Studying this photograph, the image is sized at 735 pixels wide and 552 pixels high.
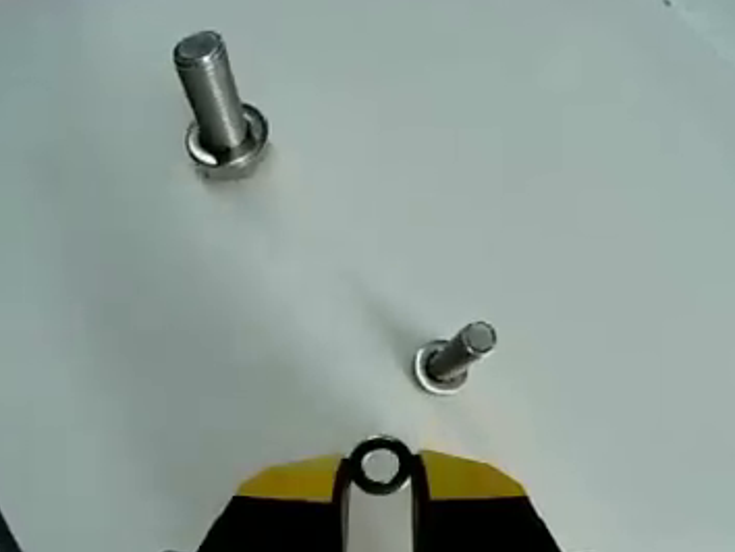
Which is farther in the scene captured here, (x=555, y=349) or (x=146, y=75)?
(x=146, y=75)

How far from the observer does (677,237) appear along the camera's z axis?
0.623ft

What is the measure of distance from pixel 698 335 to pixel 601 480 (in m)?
0.09

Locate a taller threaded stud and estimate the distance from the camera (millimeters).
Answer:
(216, 106), 152 millimeters

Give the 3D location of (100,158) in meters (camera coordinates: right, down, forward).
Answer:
(-0.139, -0.060, 0.192)

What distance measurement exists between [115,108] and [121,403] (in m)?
0.16

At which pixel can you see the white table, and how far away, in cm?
(603, 140), 20.8 cm

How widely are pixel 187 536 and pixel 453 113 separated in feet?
0.74

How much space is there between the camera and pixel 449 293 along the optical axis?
175 millimetres

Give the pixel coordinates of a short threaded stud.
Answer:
[453, 357]

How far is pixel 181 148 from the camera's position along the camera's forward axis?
0.20 m

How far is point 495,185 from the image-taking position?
19.3cm

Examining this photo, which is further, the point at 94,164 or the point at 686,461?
the point at 94,164

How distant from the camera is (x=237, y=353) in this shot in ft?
0.54

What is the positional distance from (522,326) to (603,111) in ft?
0.48

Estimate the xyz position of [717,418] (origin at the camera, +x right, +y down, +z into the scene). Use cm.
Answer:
(17.3, 7.2, 15.7)

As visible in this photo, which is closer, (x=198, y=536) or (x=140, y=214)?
(x=198, y=536)

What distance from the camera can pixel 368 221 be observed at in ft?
0.61

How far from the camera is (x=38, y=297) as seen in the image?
0.543ft

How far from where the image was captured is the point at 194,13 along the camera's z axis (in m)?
0.23

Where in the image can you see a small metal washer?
[378,465]
